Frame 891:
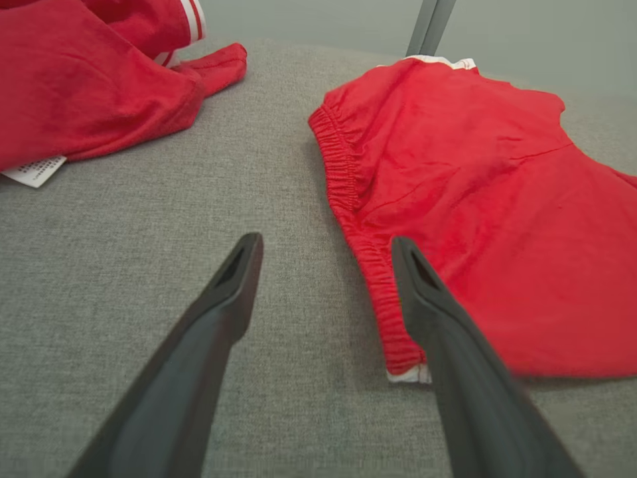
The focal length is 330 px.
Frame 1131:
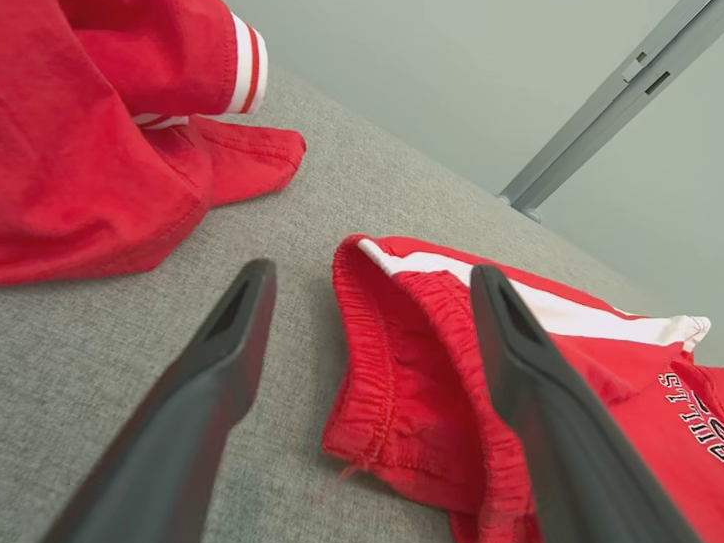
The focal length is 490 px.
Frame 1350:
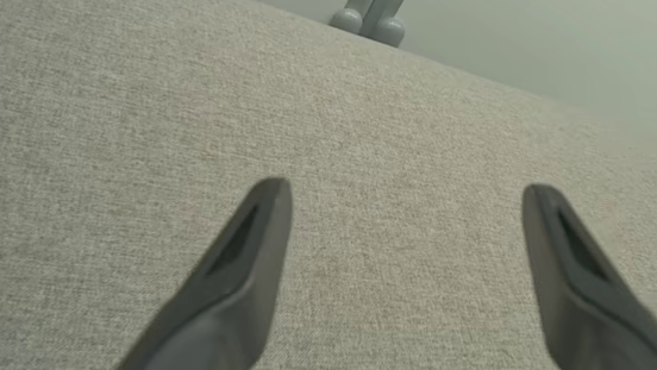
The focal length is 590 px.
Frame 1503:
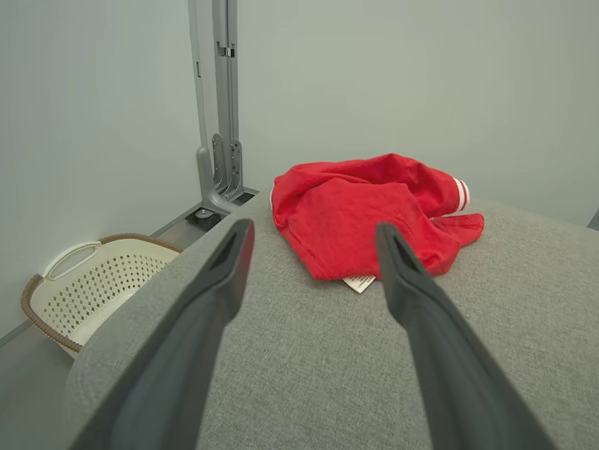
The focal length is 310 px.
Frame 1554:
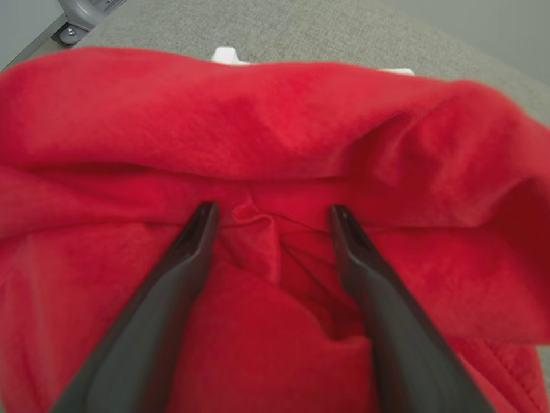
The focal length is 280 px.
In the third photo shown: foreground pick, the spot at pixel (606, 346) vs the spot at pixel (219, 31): The spot at pixel (606, 346)
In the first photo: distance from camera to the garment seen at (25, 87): 6.4 inches
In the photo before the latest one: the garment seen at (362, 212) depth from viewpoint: 11.1 inches
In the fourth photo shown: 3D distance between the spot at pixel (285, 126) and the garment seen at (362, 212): 19.3 inches
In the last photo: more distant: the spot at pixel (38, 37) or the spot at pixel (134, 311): The spot at pixel (38, 37)
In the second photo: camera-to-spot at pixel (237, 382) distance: 3.4 inches
